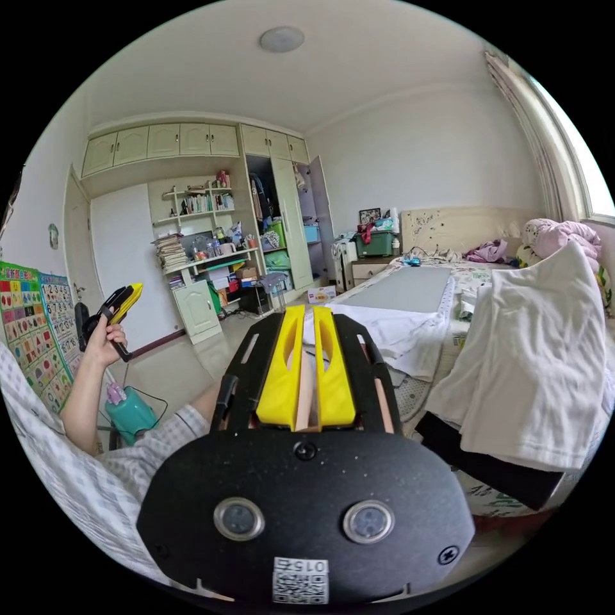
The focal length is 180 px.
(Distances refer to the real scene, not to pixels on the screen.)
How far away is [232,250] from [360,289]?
5.815 ft

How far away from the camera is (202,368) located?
4.828ft

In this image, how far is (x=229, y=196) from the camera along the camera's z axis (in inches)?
89.65

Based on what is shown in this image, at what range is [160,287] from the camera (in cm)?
194.3

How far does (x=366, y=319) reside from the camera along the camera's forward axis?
66.3cm

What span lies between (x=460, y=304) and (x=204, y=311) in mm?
2335

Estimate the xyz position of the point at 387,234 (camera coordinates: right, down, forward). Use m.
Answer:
(1.004, -1.001, 2.064)

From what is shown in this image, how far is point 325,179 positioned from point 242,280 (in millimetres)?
2147

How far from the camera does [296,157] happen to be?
240.4 cm

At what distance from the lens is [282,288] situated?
270.9 cm

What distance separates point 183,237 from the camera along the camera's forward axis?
194.2 centimetres

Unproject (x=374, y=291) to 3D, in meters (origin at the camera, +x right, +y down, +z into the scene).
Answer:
(0.379, -0.122, 1.009)

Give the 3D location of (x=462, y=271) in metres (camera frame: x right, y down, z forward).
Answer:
(1.235, -0.327, 1.123)

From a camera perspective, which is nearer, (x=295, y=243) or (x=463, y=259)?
(x=463, y=259)

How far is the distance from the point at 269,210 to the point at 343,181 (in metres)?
1.263

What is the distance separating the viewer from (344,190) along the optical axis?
96.81 inches

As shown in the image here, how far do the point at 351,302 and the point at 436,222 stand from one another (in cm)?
196.3

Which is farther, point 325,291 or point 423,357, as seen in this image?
point 325,291

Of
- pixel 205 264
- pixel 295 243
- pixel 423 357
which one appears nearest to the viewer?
pixel 423 357

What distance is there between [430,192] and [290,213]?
202.5 centimetres

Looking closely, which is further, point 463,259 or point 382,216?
point 382,216

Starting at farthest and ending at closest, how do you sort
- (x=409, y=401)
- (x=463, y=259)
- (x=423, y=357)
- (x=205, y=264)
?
(x=205, y=264) → (x=463, y=259) → (x=423, y=357) → (x=409, y=401)

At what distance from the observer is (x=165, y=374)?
1.410 metres
